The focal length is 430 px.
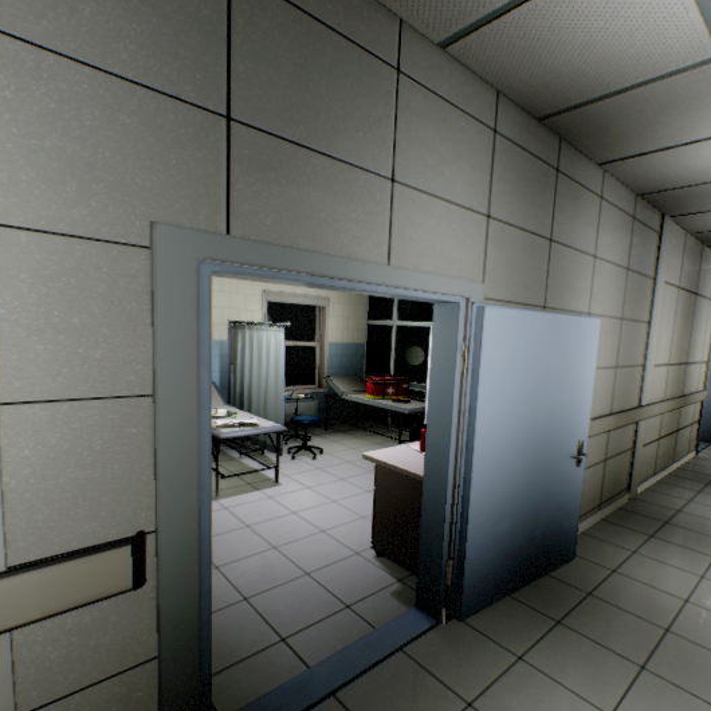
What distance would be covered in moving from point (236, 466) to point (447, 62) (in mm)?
4963

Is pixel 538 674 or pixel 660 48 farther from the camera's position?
pixel 538 674

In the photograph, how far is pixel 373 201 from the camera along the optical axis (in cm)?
206

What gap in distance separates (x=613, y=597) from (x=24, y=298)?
384 cm

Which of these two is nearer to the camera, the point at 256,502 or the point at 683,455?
the point at 256,502

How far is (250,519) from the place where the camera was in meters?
4.11

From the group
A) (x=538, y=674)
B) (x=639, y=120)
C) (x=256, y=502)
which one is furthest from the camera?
(x=256, y=502)

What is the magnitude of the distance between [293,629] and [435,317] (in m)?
2.14

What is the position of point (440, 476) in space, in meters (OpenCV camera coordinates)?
(0.54, 0.77, 2.63)

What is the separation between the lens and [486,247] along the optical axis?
2.65 meters

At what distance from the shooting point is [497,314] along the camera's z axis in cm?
259

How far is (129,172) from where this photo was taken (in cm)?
142

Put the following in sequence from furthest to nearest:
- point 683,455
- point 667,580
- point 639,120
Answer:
point 683,455 > point 667,580 > point 639,120

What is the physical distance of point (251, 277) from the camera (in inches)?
68.5

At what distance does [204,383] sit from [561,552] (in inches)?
125

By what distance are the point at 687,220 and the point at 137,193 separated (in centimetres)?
575

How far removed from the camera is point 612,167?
3.52m

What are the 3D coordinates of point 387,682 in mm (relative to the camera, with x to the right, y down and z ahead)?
(172, 1765, 2192)

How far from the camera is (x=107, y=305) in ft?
4.60

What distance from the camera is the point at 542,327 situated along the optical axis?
2.88 m

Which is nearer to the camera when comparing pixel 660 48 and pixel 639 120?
pixel 660 48

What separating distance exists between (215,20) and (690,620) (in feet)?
13.8

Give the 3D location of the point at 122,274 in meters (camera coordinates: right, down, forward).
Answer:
(-0.73, -0.25, 1.42)
